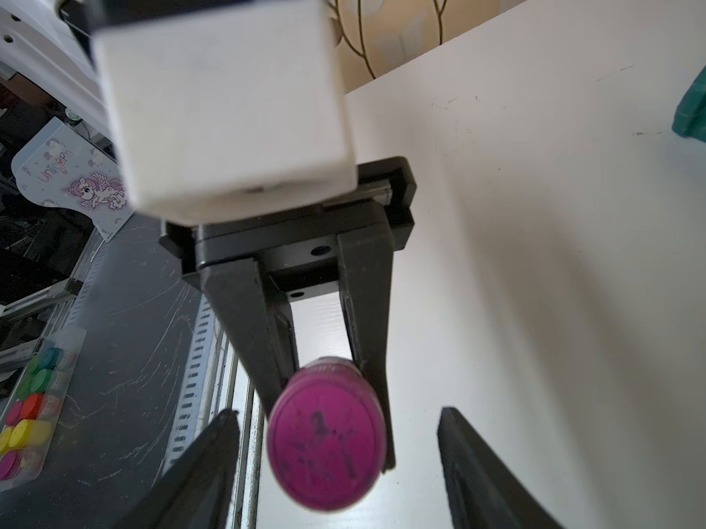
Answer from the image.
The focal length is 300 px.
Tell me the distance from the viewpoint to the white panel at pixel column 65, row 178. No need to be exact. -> Around 55 centimeters
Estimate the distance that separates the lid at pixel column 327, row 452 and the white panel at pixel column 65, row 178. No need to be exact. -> Around 77 centimeters
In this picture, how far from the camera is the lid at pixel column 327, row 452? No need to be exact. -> Around 8 centimeters
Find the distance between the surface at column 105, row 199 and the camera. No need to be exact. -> Around 61 centimeters
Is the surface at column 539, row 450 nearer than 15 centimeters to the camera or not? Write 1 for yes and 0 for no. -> 0
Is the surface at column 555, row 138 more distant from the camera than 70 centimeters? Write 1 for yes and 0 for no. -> 0
